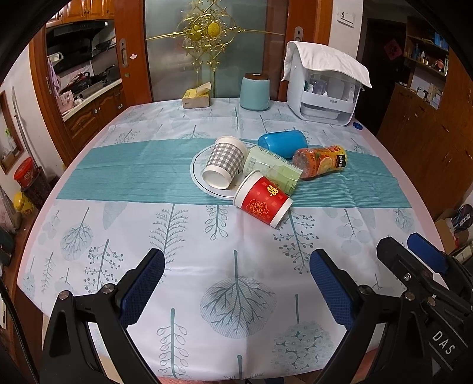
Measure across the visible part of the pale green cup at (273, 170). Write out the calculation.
Physical span ≈ 10.0 cm
Endpoints: (246, 158), (297, 181)
Span in the image = √((297 − 246)² + (181 − 158)²) = 56 px
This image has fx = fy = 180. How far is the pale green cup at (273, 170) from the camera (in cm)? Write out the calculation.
Depth = focal length × physical span / span in the image = 180 × 10.0 / 56 = 32.1 cm
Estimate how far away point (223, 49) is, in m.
0.563
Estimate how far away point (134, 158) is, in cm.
40.8
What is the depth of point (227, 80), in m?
0.688
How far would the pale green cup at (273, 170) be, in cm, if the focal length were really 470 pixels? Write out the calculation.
Depth = focal length × physical span / span in the image = 470 × 10.0 / 56 = 83.9 cm
